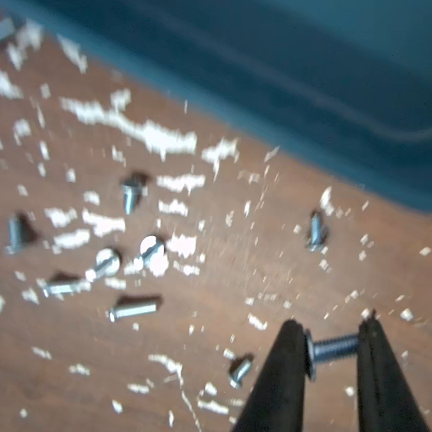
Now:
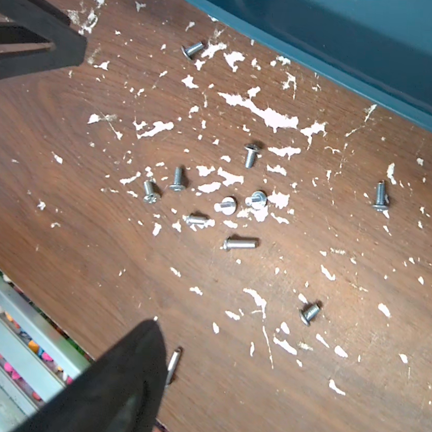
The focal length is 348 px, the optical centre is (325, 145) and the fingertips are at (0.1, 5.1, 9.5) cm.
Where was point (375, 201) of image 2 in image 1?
[309, 238]
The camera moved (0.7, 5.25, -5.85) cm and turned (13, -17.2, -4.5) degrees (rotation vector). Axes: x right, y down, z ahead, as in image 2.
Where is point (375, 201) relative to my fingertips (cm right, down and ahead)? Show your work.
Match in image 1: (309, 238)
Lens distortion: small
Corrected for the turn = (309, 238) rotated by (-13, 17.2, 4.5) degrees = (408, 337)
Shift in y = 337 - 201 = 136 px
Pixels from centre = 337 - 145 = 192 px
Depth = (focal length * move down - pixels from centre * move ahead) / shift = (348 * 5.25 - 192 * (-5.85)) / 136 = (1827 - (-1123.2)) / 136 = 2950.2 / 136 = 21.7 cm
Right of the camera ~ 3.1 cm
Down from the camera ~ 3.2 cm
From the fingertips = (right, down, depth) - fingertips = (3.1, 3.2, 21.7) - (0.1, 5.1, 9.5) = (3.0, -1.9, 12.2) cm
Between the fingers? no
